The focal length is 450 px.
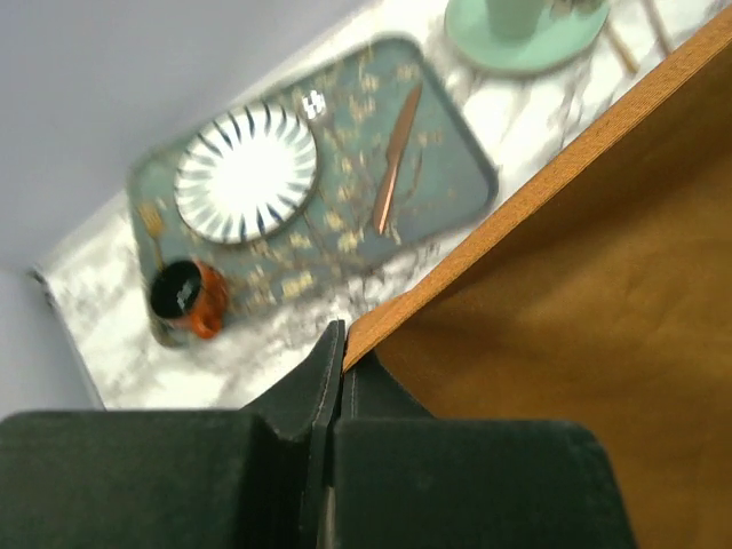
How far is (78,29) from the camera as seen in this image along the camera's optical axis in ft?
1.544

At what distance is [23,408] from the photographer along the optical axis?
494 mm

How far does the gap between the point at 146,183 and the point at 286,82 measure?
24.4 centimetres

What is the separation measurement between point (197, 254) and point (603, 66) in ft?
1.814

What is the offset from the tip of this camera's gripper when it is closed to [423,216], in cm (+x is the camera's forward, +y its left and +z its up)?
(37.1, -7.0, 9.2)

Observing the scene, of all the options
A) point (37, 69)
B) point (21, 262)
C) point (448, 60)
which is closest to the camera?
point (37, 69)

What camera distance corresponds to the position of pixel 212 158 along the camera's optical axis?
60.7 cm

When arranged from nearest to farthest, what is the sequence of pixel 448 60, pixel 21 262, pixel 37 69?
pixel 37 69 → pixel 448 60 → pixel 21 262

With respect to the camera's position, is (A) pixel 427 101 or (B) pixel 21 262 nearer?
(A) pixel 427 101

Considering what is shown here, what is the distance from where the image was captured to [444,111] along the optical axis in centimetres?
55.9

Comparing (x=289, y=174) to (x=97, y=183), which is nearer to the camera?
(x=289, y=174)

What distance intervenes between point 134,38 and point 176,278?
0.280 metres

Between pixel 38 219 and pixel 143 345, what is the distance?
239 millimetres

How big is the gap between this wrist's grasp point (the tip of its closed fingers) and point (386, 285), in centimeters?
36.0

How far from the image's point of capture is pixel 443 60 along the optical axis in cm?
59.3

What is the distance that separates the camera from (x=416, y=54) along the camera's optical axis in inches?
23.48

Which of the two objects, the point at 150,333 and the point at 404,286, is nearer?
the point at 404,286

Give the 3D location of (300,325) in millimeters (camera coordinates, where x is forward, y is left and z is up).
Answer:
(517, 79, -52)

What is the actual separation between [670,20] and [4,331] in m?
0.899

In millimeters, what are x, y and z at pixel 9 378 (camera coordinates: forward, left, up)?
(508, 412, -112)

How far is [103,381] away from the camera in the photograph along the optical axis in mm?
555

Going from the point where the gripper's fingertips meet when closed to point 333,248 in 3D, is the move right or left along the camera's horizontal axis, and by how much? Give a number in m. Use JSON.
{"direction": "left", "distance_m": 0.036}

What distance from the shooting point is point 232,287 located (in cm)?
54.7

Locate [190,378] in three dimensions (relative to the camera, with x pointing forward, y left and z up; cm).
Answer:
(52.8, 21.1, -11.6)

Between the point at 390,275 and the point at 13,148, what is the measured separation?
46.5 cm

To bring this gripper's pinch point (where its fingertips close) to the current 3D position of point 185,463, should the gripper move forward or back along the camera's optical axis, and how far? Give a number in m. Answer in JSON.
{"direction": "back", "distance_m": 0.118}

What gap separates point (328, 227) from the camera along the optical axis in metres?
0.542
